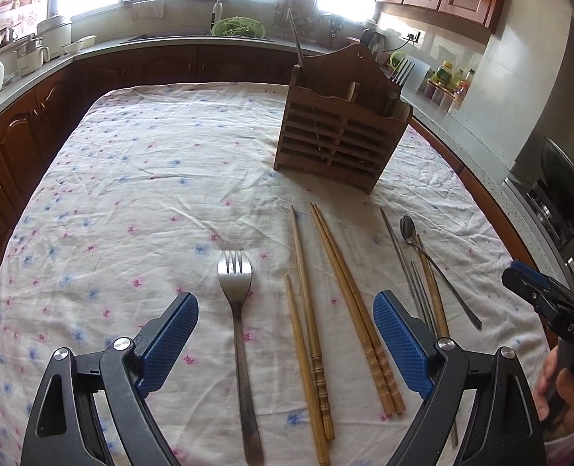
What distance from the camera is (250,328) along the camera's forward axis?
0.596ft

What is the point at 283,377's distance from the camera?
0.531 ft

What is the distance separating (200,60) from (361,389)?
1.312 m

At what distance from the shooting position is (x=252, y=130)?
1.234 ft

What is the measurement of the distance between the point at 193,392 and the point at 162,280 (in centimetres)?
9.7

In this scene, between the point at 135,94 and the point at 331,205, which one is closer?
the point at 331,205

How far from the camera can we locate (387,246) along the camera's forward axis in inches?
10.82

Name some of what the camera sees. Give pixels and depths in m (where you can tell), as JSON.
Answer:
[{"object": "metal fork", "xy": [238, 324], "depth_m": 0.181}, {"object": "metal spoon", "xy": [434, 265], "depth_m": 0.272}, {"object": "wooden utensil holder", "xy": [333, 133], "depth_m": 0.275}, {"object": "wok", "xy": [570, 188]}, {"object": "tablecloth", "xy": [144, 173], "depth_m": 0.263}]

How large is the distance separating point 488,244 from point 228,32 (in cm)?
149.6

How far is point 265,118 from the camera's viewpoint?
1.356 ft

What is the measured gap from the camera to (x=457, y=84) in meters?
0.856

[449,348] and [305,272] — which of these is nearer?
[449,348]

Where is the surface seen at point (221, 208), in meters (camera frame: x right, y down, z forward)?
(-0.070, -0.025, 0.254)

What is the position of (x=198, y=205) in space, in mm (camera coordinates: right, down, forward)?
(-95, -29, 250)

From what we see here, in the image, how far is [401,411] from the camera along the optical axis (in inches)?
5.93

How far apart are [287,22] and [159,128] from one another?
4.527ft

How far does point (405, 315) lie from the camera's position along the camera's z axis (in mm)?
88

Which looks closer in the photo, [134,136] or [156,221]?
[156,221]
